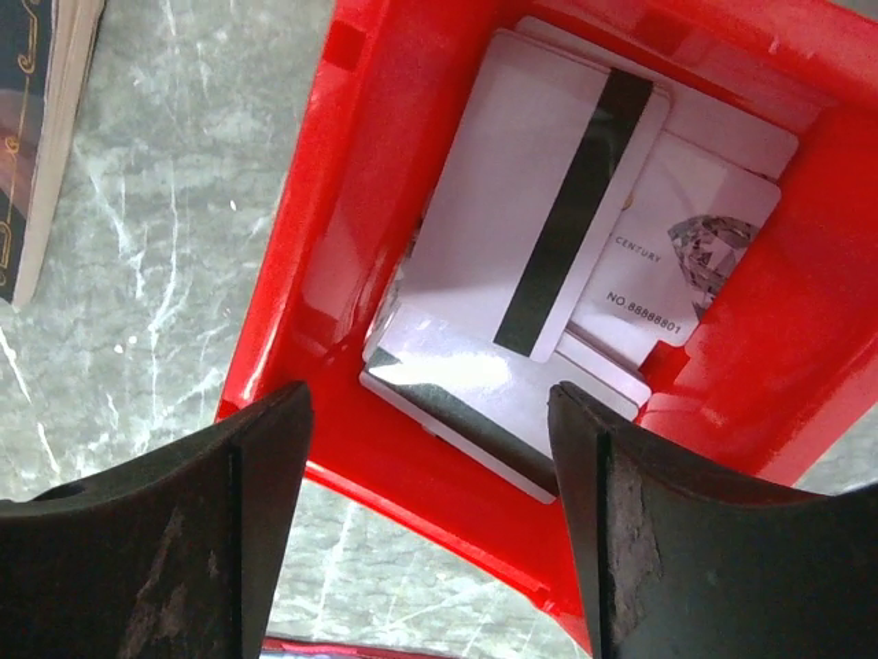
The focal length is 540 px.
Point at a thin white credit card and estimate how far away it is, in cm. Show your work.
Pixel: (559, 129)
Endpoints: (480, 338), (585, 62)
Size in the image = √((585 − 480)² + (338 − 62)²) = 295 px
Real size ≈ 8.7 cm
Distance = focal length × real size / size in the image = 540 × 8.7 / 295 = 15.9 cm
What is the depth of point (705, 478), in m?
0.076
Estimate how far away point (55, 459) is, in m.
0.283
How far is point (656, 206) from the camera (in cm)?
15.8
